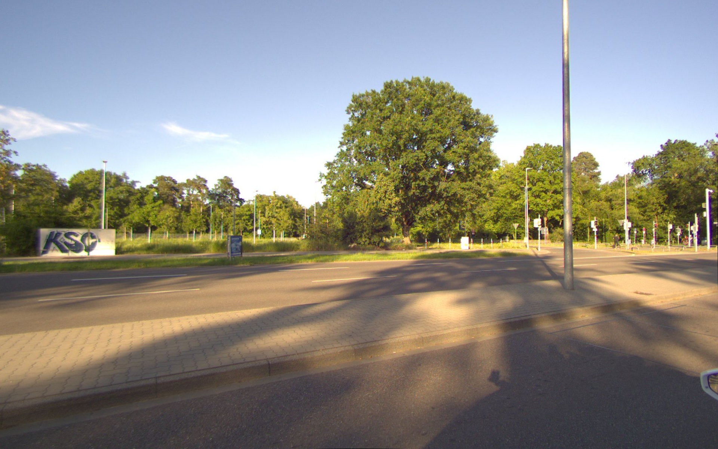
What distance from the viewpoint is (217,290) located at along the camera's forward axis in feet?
27.1

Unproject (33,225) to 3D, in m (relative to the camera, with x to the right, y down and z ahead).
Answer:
(-16.92, -0.10, 18.98)

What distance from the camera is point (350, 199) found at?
40939mm

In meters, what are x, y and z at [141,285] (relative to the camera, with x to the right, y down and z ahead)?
(-5.28, 1.35, 8.82)

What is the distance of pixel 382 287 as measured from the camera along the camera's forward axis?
8777mm

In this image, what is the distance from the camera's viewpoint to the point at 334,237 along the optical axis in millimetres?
28923

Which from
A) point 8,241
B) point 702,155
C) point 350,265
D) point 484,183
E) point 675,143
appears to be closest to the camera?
point 350,265

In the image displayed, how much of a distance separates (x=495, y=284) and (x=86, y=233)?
21.2 m

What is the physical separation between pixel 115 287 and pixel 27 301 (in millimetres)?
1746

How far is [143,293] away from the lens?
7.75 metres

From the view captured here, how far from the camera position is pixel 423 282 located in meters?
9.65

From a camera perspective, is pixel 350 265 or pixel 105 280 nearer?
pixel 105 280

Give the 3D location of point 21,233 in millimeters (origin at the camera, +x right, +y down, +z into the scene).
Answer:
(-17188, 285, 18570)

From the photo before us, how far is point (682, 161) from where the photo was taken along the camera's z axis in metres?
72.0

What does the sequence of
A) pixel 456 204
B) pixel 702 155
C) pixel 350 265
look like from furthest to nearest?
pixel 702 155, pixel 456 204, pixel 350 265

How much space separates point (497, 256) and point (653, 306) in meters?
13.8

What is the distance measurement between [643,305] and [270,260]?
44.4 feet

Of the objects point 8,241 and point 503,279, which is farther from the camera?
point 8,241

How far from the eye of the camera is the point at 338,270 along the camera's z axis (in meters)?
12.4

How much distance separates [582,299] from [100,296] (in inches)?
375

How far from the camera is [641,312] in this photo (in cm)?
655

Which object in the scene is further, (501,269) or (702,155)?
(702,155)

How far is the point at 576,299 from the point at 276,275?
7809mm
